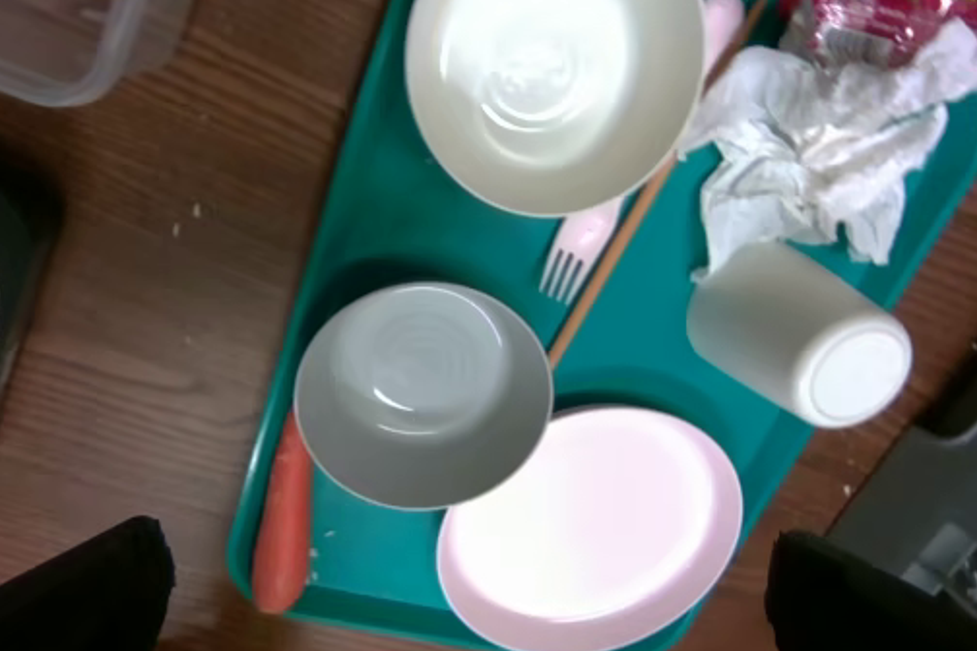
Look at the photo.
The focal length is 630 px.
the slim wooden stick at x=592, y=287 depth along approach from the gripper tips	232 millimeters.
the slim wooden stick at x=592, y=287 offset left or right of the gripper	Right 63 millimeters.
